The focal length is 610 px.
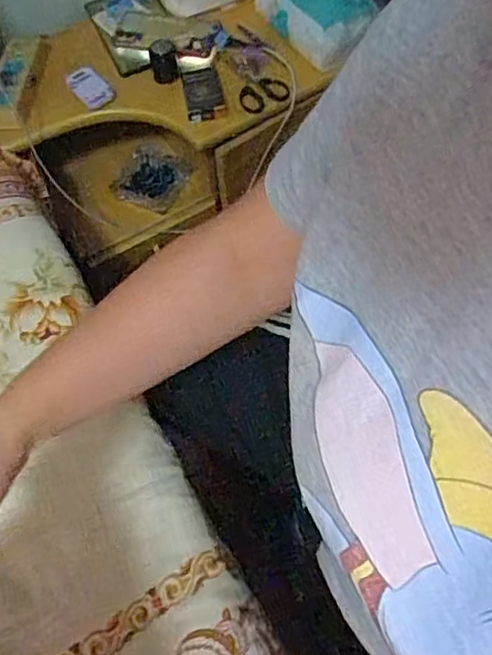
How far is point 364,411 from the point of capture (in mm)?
303

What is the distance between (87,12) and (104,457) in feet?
2.569

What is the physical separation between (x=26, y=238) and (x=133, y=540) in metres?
0.372

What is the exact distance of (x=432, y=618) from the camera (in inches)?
11.46

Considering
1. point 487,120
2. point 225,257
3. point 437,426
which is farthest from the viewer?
point 225,257

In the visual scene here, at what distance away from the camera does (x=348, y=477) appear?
0.311 meters

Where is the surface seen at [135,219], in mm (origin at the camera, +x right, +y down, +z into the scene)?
(-176, -174, 950)

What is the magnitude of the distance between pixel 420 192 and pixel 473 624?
0.182m

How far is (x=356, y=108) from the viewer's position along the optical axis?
0.946 ft

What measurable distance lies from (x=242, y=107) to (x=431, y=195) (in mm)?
650

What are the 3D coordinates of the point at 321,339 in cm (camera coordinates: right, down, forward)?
(3.8, 0.5, 32.3)

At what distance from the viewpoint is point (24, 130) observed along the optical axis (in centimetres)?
84.0

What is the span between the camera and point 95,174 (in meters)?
0.966

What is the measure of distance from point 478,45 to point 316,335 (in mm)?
154

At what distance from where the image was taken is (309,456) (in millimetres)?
326

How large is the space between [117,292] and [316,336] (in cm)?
16.1

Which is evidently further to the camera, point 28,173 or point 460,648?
point 28,173

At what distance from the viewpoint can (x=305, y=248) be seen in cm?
32.2

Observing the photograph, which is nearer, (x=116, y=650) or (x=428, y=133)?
(x=428, y=133)

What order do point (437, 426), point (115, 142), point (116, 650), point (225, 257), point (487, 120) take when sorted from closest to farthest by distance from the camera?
1. point (487, 120)
2. point (437, 426)
3. point (225, 257)
4. point (116, 650)
5. point (115, 142)

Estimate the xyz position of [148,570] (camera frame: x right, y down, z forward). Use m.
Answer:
(-0.089, 0.216, 0.574)

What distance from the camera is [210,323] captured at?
42.9 cm

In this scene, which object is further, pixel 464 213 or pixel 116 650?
pixel 116 650
